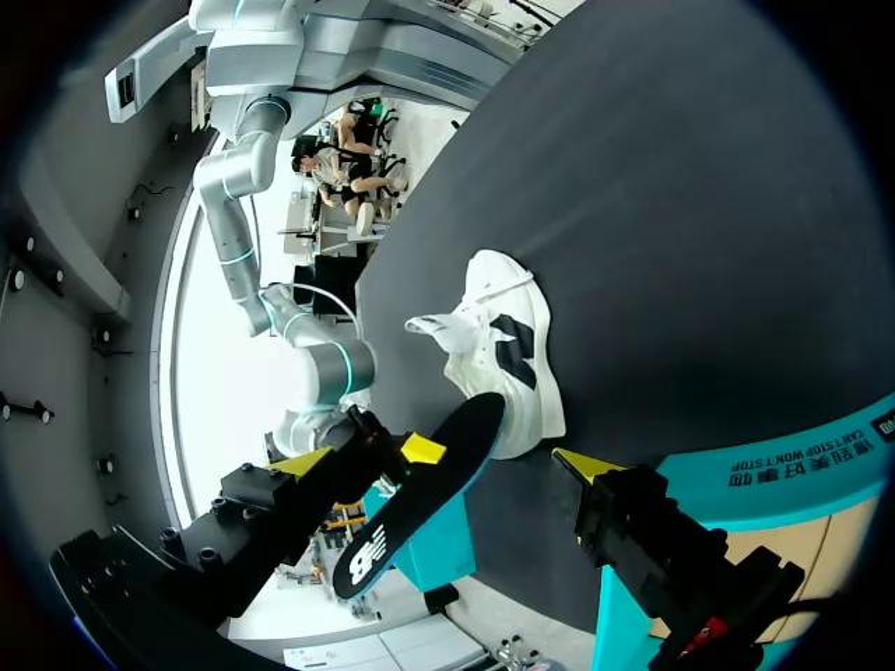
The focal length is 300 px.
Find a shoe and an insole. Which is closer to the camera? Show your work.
Shoe: pixel (505, 357), depth ≈ 34.1 cm
Insole: pixel (418, 489), depth ≈ 24.4 cm
Comparison: 24.4 < 34.1
Answer: insole
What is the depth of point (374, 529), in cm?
22.6
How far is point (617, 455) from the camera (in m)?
0.280
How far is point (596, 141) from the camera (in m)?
0.270
